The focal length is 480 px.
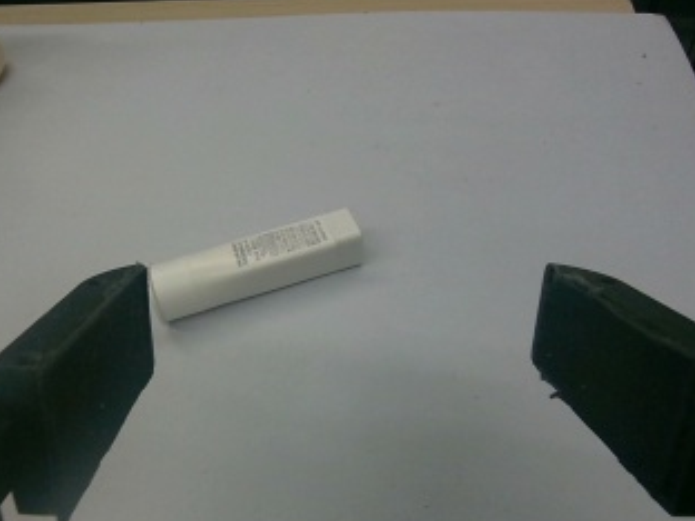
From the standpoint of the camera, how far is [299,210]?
23.7 cm

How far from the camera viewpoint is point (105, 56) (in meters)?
0.370

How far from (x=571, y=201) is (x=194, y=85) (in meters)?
0.246

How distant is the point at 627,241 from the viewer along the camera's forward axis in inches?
8.39

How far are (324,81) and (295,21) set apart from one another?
0.318ft

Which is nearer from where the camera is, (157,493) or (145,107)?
(157,493)

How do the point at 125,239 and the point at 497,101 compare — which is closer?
the point at 125,239

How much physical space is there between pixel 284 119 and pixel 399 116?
0.068 meters

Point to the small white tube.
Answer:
(261, 261)

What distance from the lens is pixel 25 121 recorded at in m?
0.315

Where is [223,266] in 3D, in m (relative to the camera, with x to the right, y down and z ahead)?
(-0.049, 0.002, 0.187)

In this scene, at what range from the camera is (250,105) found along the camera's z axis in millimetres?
302

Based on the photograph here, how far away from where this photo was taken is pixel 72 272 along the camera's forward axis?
0.722ft

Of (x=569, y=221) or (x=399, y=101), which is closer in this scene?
(x=569, y=221)

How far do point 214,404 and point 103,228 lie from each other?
123 mm

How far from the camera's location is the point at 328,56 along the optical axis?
33.4cm

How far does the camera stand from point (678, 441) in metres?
0.070

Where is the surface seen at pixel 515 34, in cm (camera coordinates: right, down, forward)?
(11.0, -15.0, 33.2)
